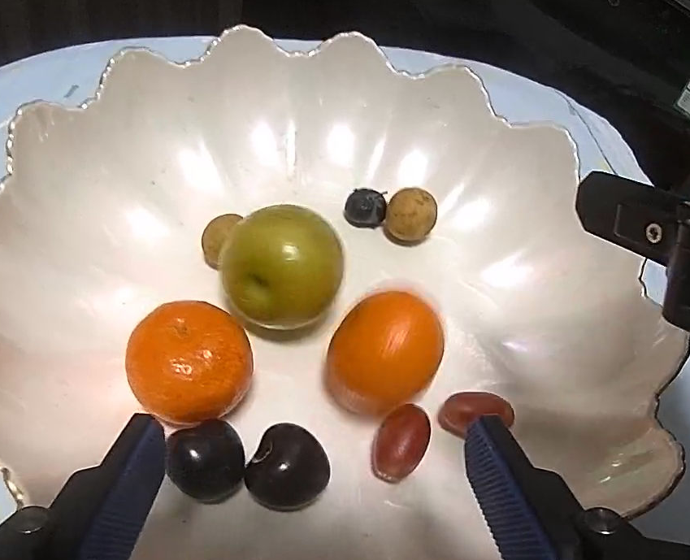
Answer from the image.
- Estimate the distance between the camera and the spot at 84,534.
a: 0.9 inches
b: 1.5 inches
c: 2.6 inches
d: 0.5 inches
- c
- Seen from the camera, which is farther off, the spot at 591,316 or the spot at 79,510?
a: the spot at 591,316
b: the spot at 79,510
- a
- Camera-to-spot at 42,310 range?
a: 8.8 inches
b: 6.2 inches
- b
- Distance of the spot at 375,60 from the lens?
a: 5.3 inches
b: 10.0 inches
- b
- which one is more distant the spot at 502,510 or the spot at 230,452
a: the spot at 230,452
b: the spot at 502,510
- a
